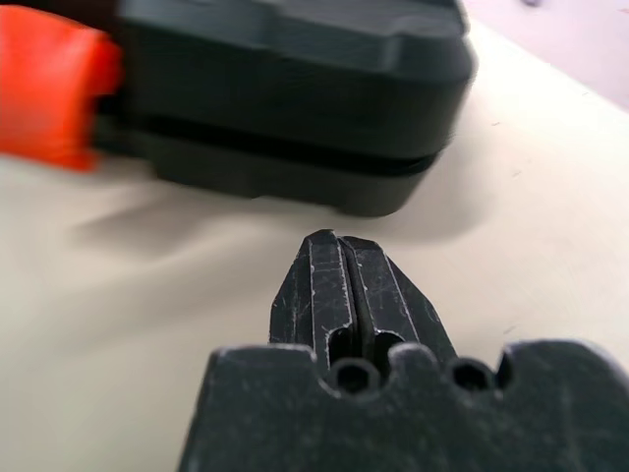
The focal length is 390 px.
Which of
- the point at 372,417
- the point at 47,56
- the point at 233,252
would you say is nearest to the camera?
the point at 372,417

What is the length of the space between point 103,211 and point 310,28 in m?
0.09

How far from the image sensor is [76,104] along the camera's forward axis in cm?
9.6

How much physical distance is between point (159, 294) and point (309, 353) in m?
0.07

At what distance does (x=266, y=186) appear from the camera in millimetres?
134

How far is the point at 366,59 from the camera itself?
0.10 m

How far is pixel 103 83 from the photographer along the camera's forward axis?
0.340 feet

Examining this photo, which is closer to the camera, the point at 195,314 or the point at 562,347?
the point at 562,347

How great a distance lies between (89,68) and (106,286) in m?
0.06

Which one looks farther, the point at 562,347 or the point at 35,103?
the point at 35,103

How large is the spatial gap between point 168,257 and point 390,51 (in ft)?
0.28

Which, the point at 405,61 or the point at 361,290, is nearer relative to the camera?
the point at 361,290

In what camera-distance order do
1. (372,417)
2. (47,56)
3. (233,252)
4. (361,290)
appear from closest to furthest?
(372,417)
(361,290)
(47,56)
(233,252)

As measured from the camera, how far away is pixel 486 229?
149mm

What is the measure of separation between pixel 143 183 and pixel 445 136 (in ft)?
0.34

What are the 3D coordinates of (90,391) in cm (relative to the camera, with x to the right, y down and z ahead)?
(-5.4, 3.9, 9.5)

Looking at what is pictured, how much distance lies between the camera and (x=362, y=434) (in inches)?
1.90

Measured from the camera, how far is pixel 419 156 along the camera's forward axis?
0.421 ft

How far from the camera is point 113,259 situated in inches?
4.61

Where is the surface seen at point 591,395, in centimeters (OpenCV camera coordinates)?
(3.9, 2.3, 5.3)

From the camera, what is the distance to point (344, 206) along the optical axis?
14.0cm

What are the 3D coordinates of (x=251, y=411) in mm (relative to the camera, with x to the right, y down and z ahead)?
(-8, 23, 51)
